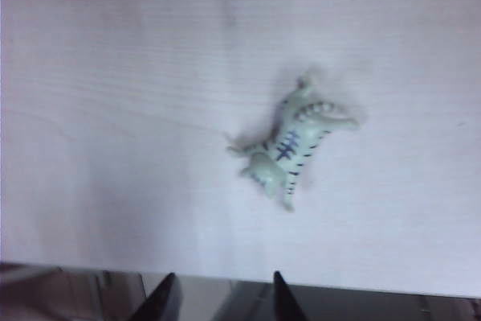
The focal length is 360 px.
sideways move to the striped zebra near column 289, row 148 (cm; positive means right):
2.0
forward distance from the fingertips along the gripper's axis to the striped zebra near column 289, row 148 (cm):
7.3
